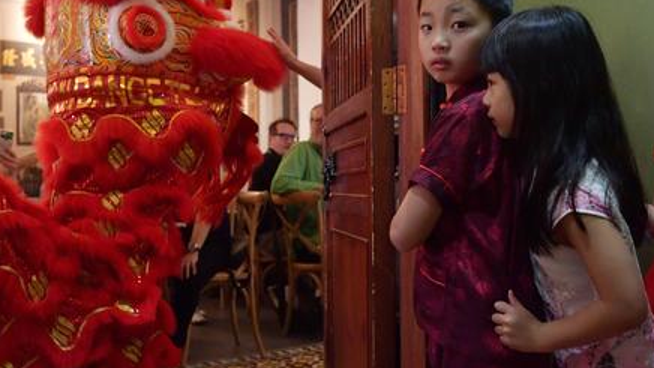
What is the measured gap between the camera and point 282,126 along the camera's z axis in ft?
17.7

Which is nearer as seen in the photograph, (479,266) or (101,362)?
(479,266)

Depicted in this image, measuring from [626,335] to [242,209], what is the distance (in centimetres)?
313

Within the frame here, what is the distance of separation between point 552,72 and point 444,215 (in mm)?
286

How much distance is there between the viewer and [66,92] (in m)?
2.35

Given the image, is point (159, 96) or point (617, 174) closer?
point (617, 174)

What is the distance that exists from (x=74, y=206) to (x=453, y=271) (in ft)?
4.96

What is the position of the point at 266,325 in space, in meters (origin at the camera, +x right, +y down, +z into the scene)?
(-0.43, 0.99, 5.09)

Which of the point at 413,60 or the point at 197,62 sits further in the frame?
the point at 197,62

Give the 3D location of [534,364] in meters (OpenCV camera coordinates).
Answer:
(0.33, 0.28, 1.14)

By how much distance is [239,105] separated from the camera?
2661 millimetres

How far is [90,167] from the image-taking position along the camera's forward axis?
2.31 m

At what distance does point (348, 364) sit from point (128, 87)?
3.64 ft

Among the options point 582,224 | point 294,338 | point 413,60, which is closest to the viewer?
point 582,224

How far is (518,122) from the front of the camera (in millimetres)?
1069

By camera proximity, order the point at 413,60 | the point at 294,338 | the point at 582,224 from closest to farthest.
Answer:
the point at 582,224
the point at 413,60
the point at 294,338

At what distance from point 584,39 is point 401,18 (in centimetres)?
56

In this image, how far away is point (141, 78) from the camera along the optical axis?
7.65 feet

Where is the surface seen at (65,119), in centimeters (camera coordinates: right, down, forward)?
(-84, -21, 236)

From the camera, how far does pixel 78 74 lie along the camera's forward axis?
2328 mm

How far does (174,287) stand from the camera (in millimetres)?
3667

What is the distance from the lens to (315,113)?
4.94 metres

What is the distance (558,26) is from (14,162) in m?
2.79
